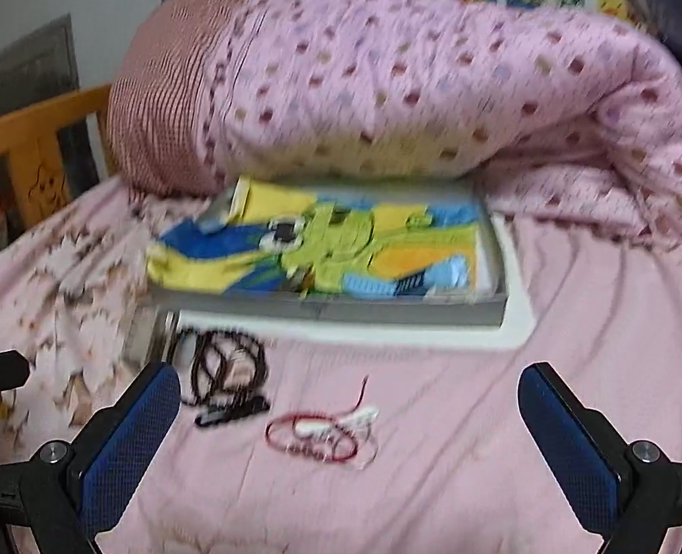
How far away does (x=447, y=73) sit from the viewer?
0.398 metres

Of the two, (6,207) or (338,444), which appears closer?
(338,444)

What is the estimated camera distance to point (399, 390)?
11.03 inches

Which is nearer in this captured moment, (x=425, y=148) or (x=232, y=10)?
(x=425, y=148)

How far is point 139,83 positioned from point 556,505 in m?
0.743

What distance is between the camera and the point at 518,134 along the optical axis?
42.1cm

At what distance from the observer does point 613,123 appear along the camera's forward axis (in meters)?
0.369

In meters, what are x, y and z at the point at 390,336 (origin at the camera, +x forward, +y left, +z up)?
(0.339, -0.042, -0.050)

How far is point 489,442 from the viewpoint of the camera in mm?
233

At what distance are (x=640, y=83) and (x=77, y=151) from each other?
1.897 meters

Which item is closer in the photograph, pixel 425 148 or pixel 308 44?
pixel 425 148

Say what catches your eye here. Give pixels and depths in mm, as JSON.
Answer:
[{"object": "beads", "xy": [228, 371], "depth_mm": 316}]

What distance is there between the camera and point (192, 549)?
0.180 m

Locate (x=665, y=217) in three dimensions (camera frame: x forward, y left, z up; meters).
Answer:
(0.352, -0.374, 0.062)

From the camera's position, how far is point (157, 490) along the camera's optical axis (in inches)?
8.51

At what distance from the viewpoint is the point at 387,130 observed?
1.449ft

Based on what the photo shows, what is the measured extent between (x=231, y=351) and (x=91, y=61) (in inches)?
58.42

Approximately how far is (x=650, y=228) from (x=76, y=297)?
0.670 m
